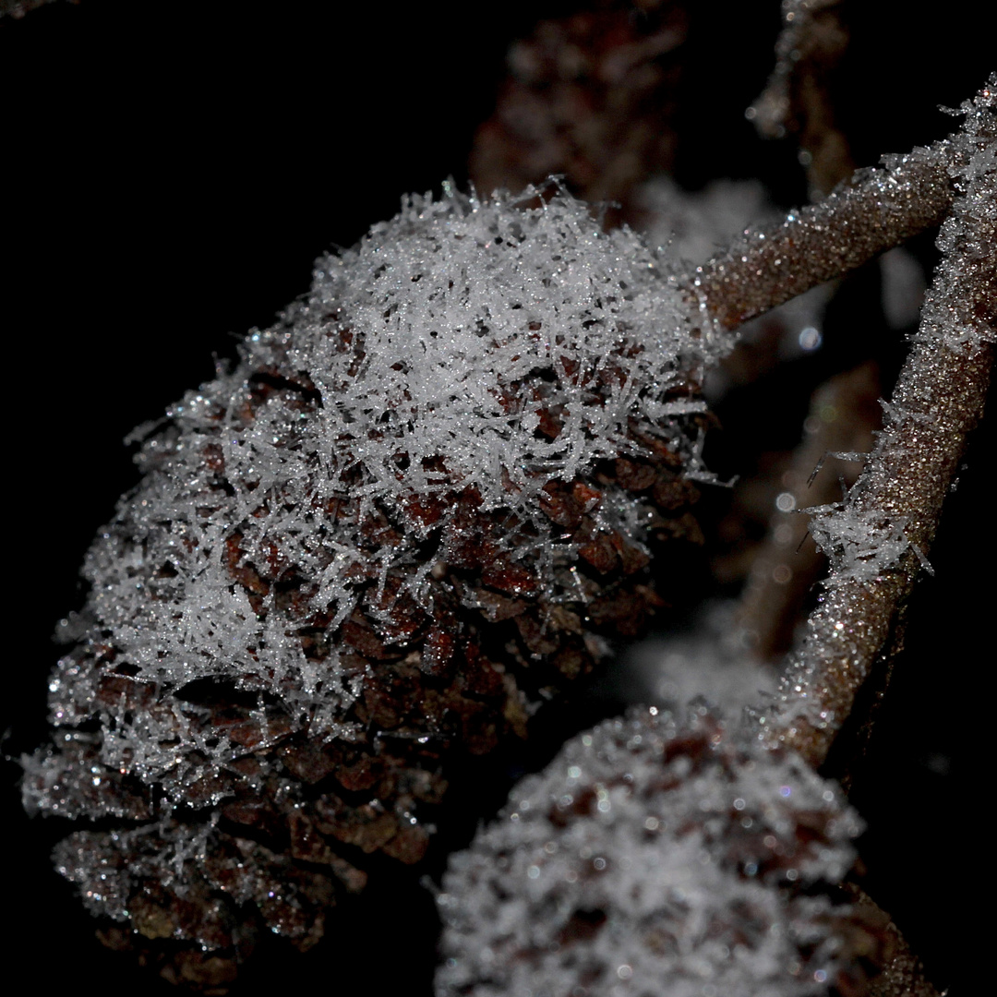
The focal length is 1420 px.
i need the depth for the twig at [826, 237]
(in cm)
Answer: 3 cm
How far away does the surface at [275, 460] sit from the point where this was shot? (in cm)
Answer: 3 cm
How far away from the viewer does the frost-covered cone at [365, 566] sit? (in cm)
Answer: 3 cm
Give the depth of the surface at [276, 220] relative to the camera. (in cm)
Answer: 4 cm
